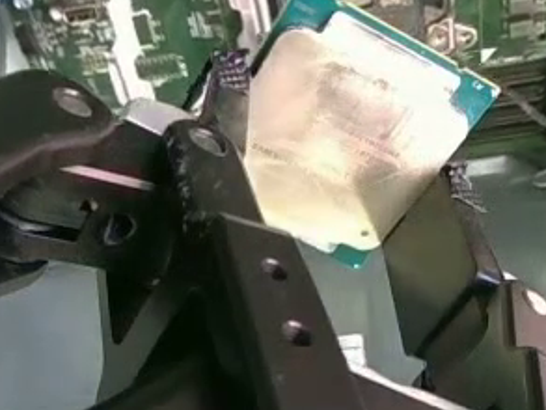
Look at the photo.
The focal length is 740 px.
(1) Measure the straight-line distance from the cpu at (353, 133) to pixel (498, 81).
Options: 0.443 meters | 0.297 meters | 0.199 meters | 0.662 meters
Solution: 0.199 meters
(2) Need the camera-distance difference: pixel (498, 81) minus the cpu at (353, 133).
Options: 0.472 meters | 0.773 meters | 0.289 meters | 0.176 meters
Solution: 0.176 meters
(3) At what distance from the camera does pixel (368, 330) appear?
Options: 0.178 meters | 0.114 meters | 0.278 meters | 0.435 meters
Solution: 0.278 meters
